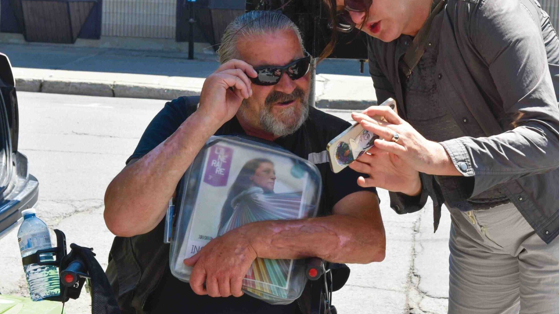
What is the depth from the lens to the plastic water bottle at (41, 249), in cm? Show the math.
Edges: (29, 208), (48, 298)
Real span parallel to the image plane ≈ 26.8 cm
Apparent span = √((48 − 29)² + (298 − 208)²) = 92 px
Focal length ≈ 810 px
Depth = focal length × real span ÷ apparent span = 810 × 26.8 ÷ 92 = 236.0 cm
